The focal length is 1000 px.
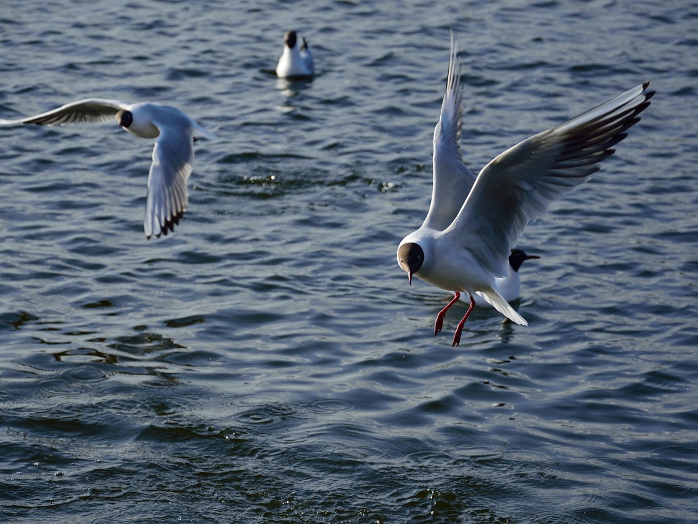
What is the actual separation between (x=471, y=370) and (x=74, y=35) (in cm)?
1073

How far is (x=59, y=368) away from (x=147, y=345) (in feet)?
2.44

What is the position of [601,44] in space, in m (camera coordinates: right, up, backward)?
(3.96, 3.41, -15.70)

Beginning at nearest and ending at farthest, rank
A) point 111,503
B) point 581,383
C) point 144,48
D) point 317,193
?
point 111,503 < point 581,383 < point 317,193 < point 144,48

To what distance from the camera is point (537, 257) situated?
9.36 metres

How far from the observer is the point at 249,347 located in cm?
786

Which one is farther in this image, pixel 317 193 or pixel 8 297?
pixel 317 193

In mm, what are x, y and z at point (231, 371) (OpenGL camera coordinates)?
(-883, -823, -7460)

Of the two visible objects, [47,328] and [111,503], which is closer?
[111,503]

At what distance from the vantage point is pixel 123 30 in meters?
16.5

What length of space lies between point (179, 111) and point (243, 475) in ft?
14.0

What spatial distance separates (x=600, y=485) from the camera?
634 centimetres

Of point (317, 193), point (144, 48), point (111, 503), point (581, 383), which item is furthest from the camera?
point (144, 48)

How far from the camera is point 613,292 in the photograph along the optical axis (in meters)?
8.93

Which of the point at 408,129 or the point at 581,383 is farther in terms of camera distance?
the point at 408,129

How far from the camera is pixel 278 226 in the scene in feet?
32.8

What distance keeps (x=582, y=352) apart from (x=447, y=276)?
236 cm

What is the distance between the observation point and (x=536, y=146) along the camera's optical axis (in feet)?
17.9

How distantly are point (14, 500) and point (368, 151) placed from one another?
6.86m

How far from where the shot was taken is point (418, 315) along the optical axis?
8596mm

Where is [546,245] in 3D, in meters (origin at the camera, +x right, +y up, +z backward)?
(1.95, 0.16, -9.93)

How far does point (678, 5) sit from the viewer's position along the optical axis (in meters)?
17.7

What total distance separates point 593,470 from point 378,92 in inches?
328
